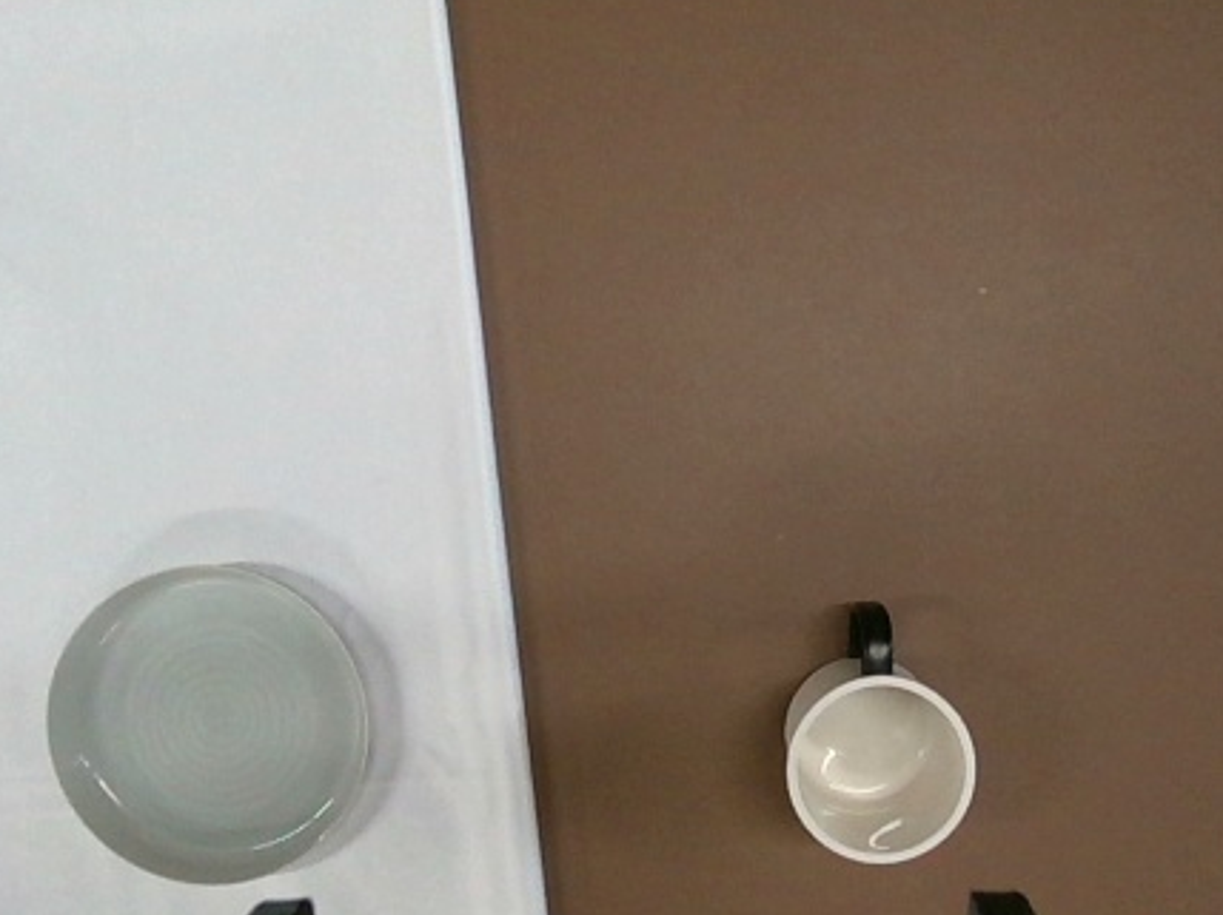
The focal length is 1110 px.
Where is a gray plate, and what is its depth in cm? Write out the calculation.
Pixel: (212, 722)
Opposite edges: (96, 610), (324, 837)
Apparent size = sqrt((324 - 96)**2 + (837 - 610)**2) = 322 px
Real size ~ 18.4 cm
Distance = focal length * real size / apparent size = 1110 * 18.4 / 322 = 63.4 cm
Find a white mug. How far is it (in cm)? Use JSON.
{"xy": [882, 768], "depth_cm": 62.5}
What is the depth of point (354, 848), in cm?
64.0
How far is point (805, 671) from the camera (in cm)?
63.1
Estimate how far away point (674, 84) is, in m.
0.613
